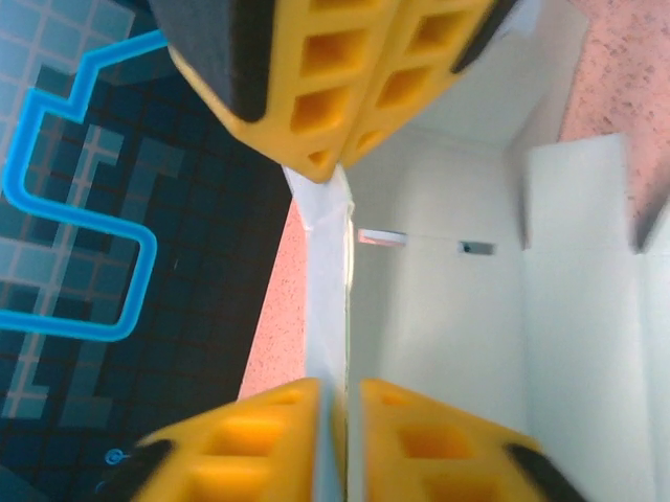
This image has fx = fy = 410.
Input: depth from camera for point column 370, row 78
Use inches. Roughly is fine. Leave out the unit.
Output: 3
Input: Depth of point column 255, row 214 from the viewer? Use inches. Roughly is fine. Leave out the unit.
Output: 20
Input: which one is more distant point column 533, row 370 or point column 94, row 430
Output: point column 94, row 430
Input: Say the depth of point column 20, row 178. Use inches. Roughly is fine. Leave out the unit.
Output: 16
